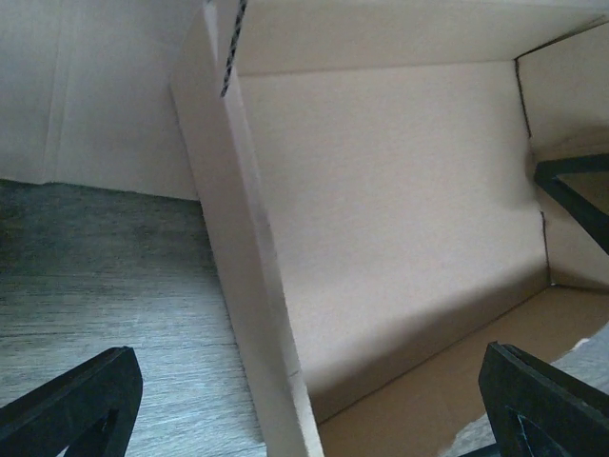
| depth to the spot at pixel (5, 176) | 13.7 cm. |
| depth reading for the spot at pixel (525, 333) | 23.6 cm. |
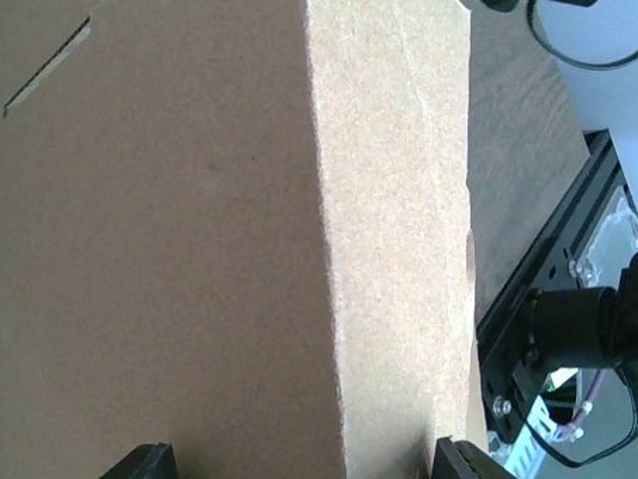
| depth to the spot at pixel (113, 175) | 10.7 cm. |
| depth reading for the spot at pixel (88, 317) | 11.6 cm. |
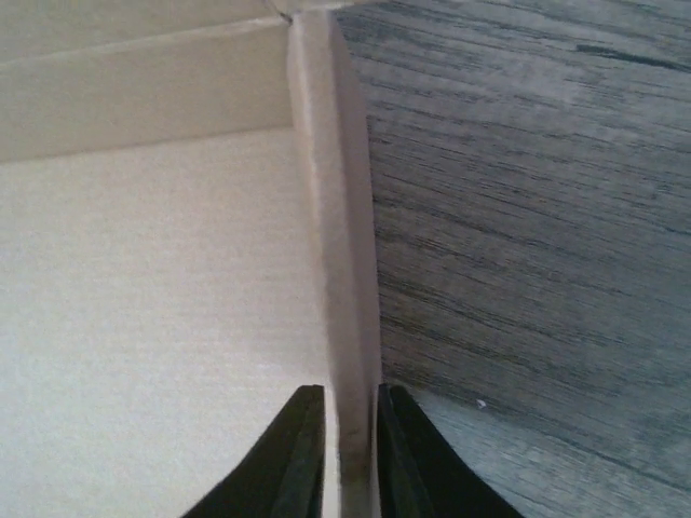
| depth to the spot at pixel (393, 193) | 12.5 cm. |
| depth reading for the spot at pixel (253, 221) | 13.0 cm. |
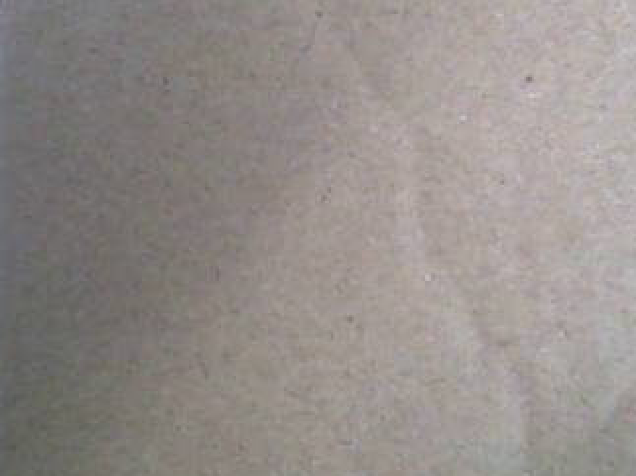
| depth to the spot at pixel (231, 179) | 6.6 cm. |
| depth reading for the spot at pixel (373, 152) | 6.6 cm. |
